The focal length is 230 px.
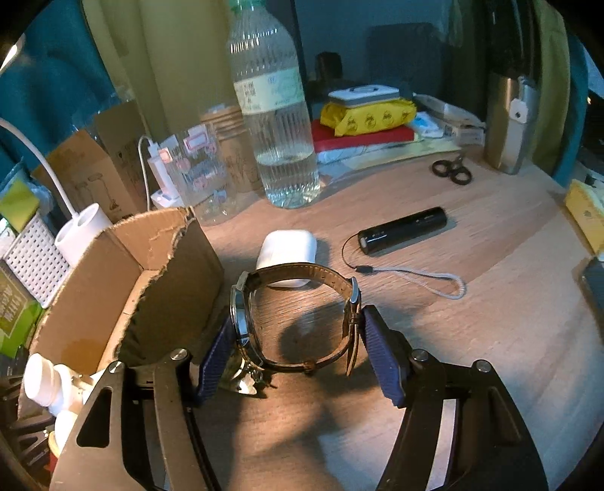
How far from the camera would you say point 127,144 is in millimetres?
236

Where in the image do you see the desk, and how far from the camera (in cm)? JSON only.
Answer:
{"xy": [471, 332], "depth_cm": 11.9}

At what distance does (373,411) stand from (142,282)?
231mm

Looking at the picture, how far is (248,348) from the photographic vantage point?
10.0cm

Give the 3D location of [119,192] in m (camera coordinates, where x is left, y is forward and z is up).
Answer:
(0.238, 0.235, 0.073)

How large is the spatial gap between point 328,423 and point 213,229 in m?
0.22

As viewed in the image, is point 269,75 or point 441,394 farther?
point 269,75

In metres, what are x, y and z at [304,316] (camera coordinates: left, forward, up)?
(-0.004, 0.156, -0.048)

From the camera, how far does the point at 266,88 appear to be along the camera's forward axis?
15.5 centimetres

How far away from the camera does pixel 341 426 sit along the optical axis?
0.328ft

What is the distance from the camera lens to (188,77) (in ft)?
0.82

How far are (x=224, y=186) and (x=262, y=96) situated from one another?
10.6cm

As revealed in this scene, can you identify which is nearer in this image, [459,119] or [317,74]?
[459,119]

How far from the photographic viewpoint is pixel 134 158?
0.831 ft

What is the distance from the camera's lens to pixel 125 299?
0.599 feet

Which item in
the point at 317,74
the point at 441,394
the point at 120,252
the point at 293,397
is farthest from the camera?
the point at 317,74

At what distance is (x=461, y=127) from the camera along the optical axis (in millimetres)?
285

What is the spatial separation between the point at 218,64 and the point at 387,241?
33.9cm
